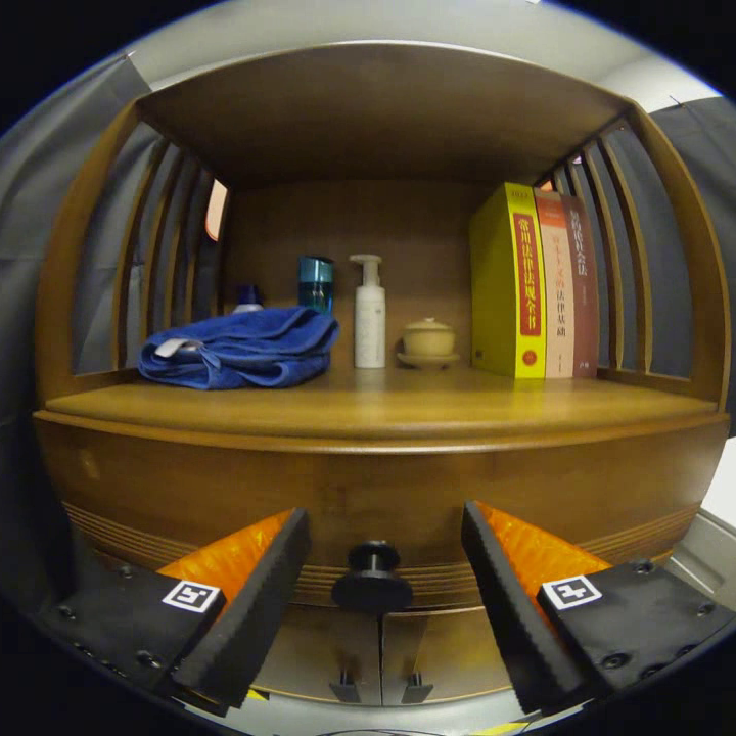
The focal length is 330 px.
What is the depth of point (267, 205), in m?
0.504
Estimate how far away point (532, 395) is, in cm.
24.7
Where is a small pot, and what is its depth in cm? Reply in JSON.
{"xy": [430, 335], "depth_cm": 43.8}
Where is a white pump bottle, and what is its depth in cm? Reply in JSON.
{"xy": [371, 297], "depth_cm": 46.7}
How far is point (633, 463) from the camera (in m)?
0.172
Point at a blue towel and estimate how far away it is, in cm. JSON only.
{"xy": [248, 349], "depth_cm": 27.1}
